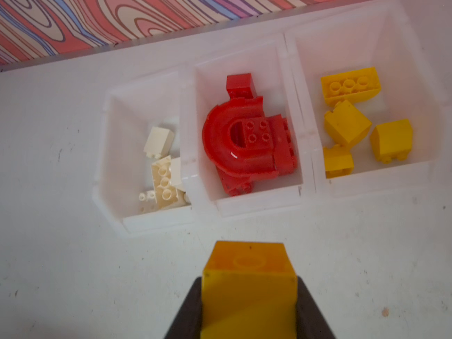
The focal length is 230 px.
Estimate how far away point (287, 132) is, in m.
0.28
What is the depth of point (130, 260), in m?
0.31
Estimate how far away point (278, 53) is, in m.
0.26
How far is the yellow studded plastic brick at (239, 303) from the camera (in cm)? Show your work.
True span ~ 3.0 cm
Edge pixels: (202, 303), (295, 305)
Apparent span = sqrt((295 - 202)**2 + (305 - 303)**2) = 93 px
Depth = focal length * true span / apparent span = 230 * 3.0 / 93 = 7.4 cm
